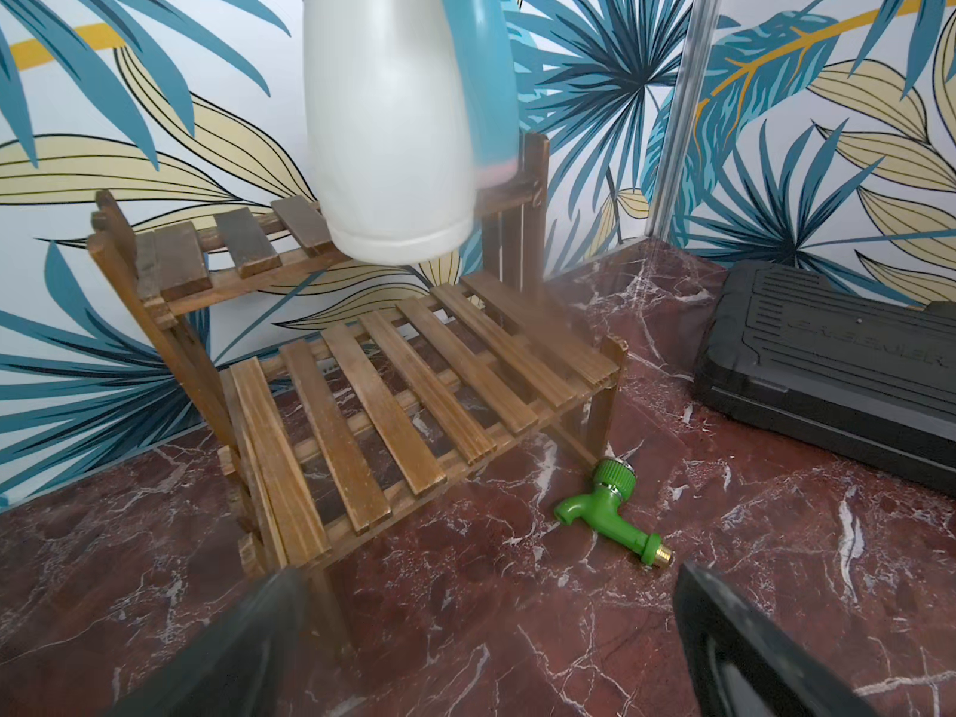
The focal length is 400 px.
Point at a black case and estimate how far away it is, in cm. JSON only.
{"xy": [927, 394], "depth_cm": 41.5}
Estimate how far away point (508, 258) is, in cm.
42.8
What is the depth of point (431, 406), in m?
0.320
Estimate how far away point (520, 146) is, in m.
0.332
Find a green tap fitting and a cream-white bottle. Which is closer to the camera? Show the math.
Green tap fitting: at (596, 506), depth ≈ 39.3 cm
Cream-white bottle: at (389, 135), depth ≈ 17.2 cm
Compare the depths: 17.2 < 39.3
Closer to the camera: cream-white bottle
